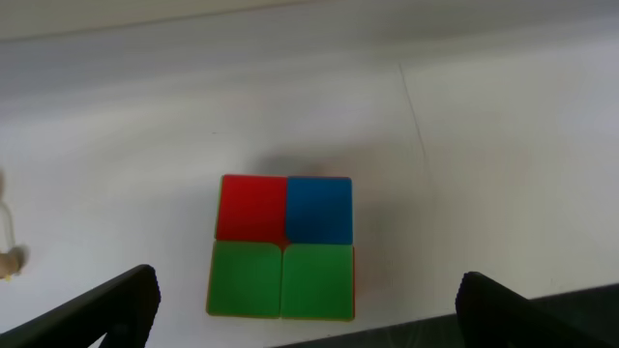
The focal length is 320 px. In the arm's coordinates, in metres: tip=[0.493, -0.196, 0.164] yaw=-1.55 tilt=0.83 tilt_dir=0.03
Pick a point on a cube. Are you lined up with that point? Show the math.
Cube: at (265, 269)
Going straight down, the gripper lands at: (309, 276)
Gap right in the picture: about -0.016 m
Gap up in the picture: about 0.002 m
Picture right, in the arm's axes = (cos(yaw), sin(yaw)) = (cos(-1.55), sin(-1.55)) = (0.021, -1.000)
Picture up, in the arm's axes = (-sin(yaw), cos(yaw)) = (1.000, 0.021)
Move = gap right * picture right + gap up * picture up = -0.016 * (0.021, -1.000) + 0.002 * (1.000, 0.021) = (0.002, 0.016) m
Goal = tip + move = (0.493, -0.196) + (0.002, 0.016) = (0.495, -0.180) m
Length of the move = sqrt(0.002^2 + 0.016^2) = 0.016 m
Lined up (within 0.02 m)? 0.016 < 0.02, so yes
